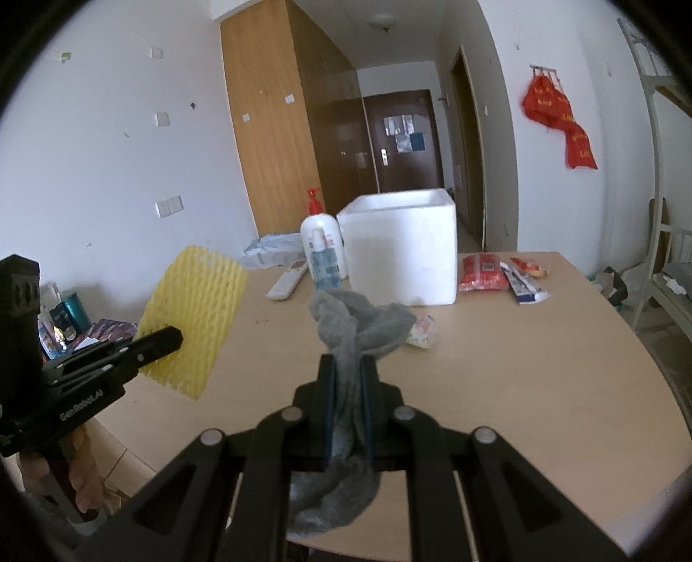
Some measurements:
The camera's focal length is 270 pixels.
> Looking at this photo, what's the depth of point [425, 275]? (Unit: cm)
39.1 centimeters
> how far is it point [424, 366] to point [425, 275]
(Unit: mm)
147 millimeters
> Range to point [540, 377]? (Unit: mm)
240 millimeters
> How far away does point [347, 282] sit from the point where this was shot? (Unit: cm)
55.4 centimeters
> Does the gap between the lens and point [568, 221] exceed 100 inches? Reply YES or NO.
NO
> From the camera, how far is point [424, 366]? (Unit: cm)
30.5 centimeters
